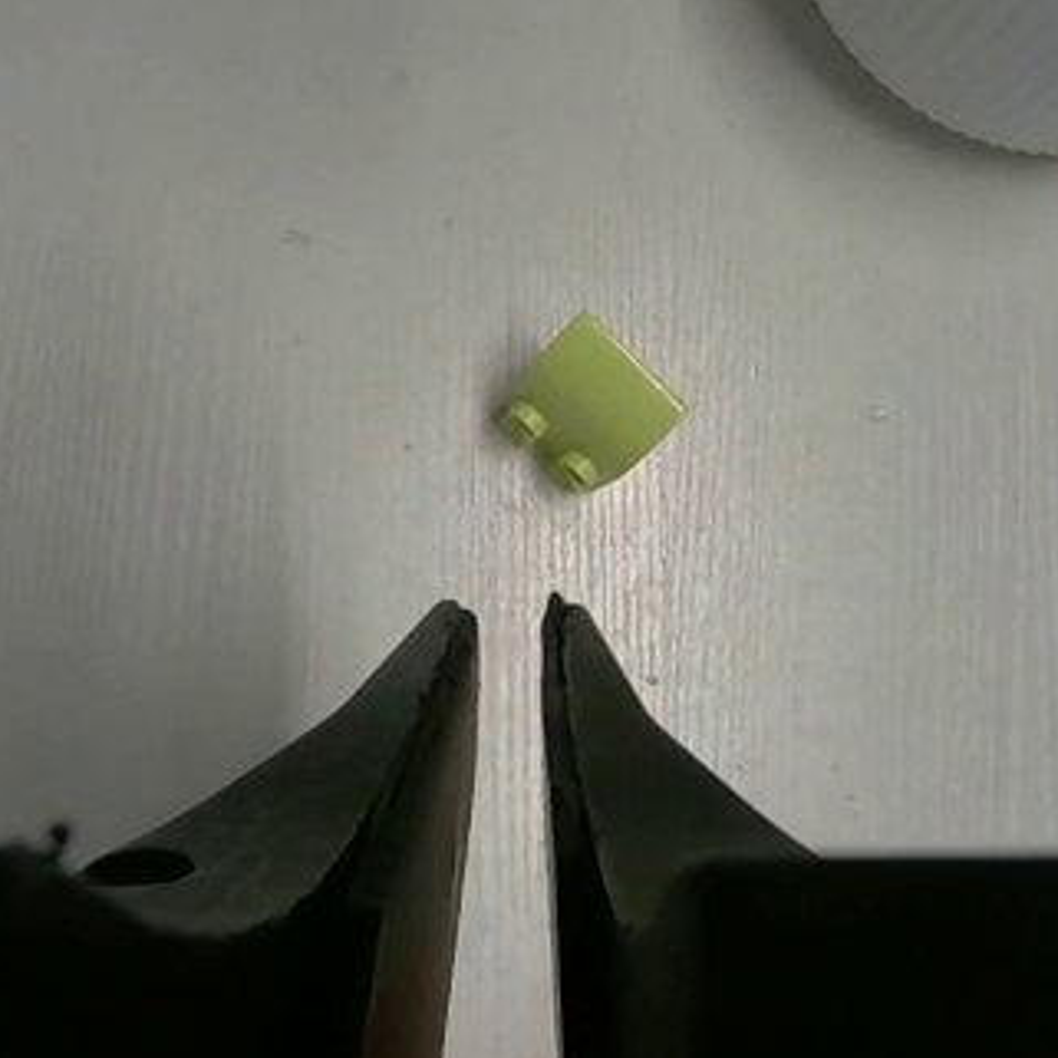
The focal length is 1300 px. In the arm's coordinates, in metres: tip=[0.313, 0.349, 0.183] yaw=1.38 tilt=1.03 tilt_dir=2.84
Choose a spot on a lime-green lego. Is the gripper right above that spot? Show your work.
Lime-green lego: pixel (588, 407)
Going straight down, the gripper lands at: (412, 650)
Error right in the image ≈ 0.034 m
Error up in the image ≈ 0.052 m
Image right, in the arm's axes = (cos(yaw), sin(yaw)) = (cos(1.38), sin(1.38)) = (0.190, 0.982)
Image up, in the arm's axes = (-sin(yaw), cos(yaw)) = (-0.982, 0.190)
Move = error right * image right + error up * image up = 0.034 * (0.190, 0.982) + 0.052 * (-0.982, 0.190) = (-0.045, 0.043) m
Target = tip + move = (0.313, 0.349) + (-0.045, 0.043) = (0.268, 0.392) m
Length of the move = sqrt((-0.045)^2 + 0.043^2) = 0.062 m
Lined up (within 0.02 m)? 0.062 >= 0.02, so no
